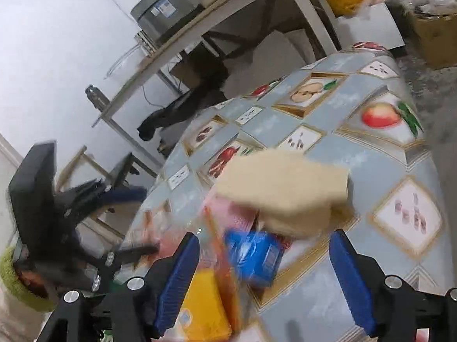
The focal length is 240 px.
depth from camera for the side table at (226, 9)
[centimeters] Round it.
About 54cm.
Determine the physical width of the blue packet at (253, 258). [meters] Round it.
About 0.06m.
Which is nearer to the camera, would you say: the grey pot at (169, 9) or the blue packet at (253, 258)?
The blue packet.
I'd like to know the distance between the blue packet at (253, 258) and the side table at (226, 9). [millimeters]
About 637mm.
